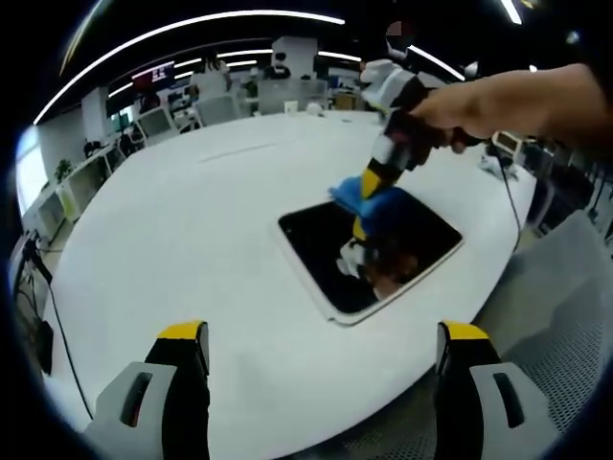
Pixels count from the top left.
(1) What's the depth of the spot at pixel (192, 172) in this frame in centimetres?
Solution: 42.2 centimetres
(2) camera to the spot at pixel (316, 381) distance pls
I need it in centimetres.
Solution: 13.6 centimetres
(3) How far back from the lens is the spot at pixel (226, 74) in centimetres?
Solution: 151.3 centimetres
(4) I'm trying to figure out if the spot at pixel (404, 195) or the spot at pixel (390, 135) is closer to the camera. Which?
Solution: The spot at pixel (390, 135)
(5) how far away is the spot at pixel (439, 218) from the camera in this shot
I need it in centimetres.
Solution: 29.4 centimetres
